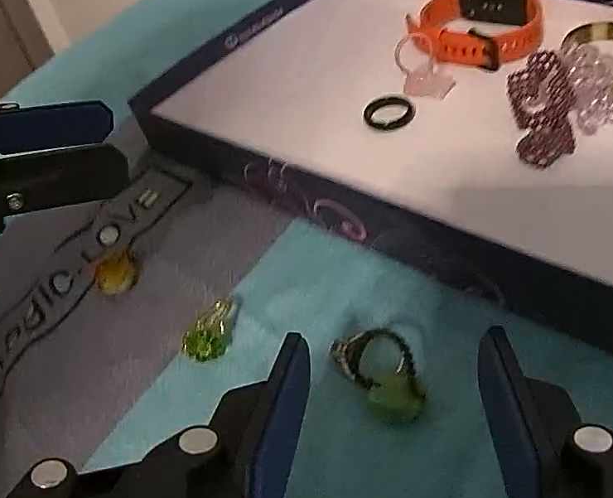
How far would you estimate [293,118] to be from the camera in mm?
241

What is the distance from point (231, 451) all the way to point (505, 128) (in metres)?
0.169

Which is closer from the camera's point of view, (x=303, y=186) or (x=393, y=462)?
(x=393, y=462)

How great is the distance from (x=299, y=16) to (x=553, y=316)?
248 mm

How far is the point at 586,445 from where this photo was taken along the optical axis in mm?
69

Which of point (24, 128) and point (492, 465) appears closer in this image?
point (492, 465)

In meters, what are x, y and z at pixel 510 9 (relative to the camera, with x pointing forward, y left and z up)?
(0.237, -0.107, 0.130)

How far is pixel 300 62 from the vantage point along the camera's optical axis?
0.279 meters

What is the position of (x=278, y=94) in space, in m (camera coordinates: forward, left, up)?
(0.261, 0.016, 0.081)

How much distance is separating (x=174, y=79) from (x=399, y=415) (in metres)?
0.208

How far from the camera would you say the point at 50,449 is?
6.32 inches

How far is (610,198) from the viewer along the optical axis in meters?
0.155

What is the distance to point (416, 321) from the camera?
0.501 feet

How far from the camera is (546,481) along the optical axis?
0.068m

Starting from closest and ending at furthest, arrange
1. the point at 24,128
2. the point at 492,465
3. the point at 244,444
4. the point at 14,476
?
the point at 244,444 → the point at 492,465 → the point at 14,476 → the point at 24,128

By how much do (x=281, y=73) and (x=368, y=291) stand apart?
0.530 ft

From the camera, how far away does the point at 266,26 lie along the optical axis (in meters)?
0.285

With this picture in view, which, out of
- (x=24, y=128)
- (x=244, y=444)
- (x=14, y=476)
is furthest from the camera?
(x=24, y=128)

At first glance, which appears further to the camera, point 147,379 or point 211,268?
point 211,268

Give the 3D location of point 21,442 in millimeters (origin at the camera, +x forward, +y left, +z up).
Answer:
(166, 113, -75)

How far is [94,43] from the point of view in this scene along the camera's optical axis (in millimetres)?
435

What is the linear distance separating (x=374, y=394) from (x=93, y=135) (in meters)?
0.160
